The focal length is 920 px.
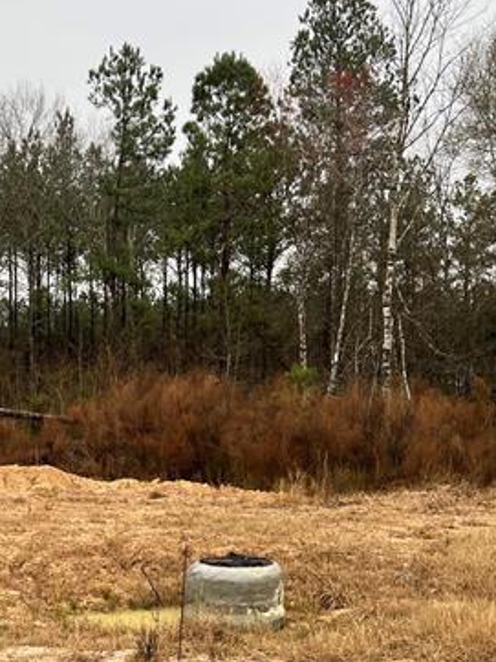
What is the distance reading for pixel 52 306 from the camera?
41.1 metres

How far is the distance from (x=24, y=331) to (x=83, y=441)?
25.5 metres

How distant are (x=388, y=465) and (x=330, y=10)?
18.3 meters

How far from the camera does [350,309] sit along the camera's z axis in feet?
96.5

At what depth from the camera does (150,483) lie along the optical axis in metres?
14.6

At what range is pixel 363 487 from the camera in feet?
47.5

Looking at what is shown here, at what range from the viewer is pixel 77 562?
8.20 metres

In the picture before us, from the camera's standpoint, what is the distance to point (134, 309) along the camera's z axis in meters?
36.7

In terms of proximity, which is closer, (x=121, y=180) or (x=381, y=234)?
(x=381, y=234)

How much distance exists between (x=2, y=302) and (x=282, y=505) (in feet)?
102

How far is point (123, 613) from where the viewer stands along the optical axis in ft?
23.0

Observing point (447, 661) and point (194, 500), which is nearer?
point (447, 661)

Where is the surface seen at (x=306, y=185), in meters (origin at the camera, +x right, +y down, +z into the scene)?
(1.69, -4.22, 28.60)

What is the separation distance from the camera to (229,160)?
98.7ft

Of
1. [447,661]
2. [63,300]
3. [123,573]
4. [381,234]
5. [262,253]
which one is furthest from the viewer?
[63,300]

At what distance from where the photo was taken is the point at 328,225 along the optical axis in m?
28.7

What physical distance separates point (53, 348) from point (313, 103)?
59.3 ft

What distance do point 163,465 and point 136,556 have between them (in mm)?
7559

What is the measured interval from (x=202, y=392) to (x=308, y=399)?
6.44 ft

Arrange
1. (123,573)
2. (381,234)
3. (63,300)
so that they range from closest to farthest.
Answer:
(123,573), (381,234), (63,300)

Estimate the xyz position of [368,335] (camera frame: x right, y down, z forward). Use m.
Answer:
(3.51, 0.20, 27.68)

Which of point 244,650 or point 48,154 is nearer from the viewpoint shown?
point 244,650

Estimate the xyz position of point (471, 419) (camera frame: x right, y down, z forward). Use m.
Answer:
(3.82, 1.55, 16.13)
